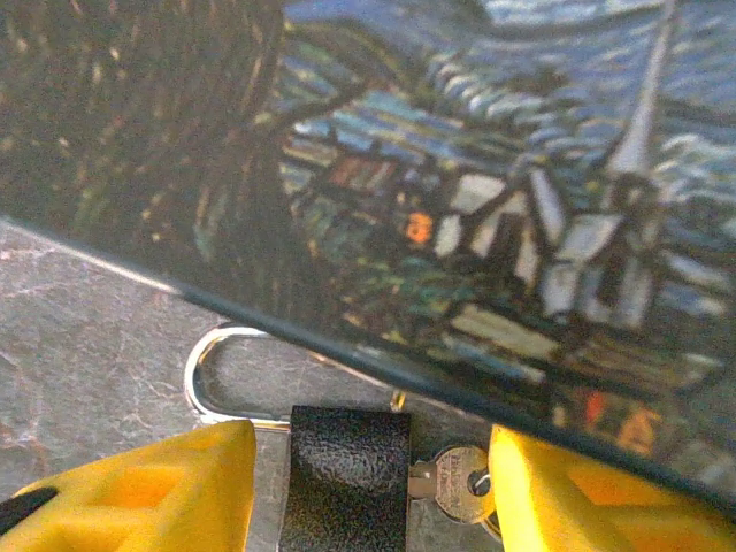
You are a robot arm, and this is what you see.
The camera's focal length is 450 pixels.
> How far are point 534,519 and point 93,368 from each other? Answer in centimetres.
I get 11.6 centimetres.
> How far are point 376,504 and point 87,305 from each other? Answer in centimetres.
I get 9.6 centimetres.
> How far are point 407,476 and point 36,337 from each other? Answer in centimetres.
I get 11.1 centimetres.
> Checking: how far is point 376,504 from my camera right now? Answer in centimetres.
Looks like 9.5 centimetres.
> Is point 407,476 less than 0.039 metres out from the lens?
no
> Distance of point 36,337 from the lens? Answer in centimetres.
Close to 12.7 centimetres.
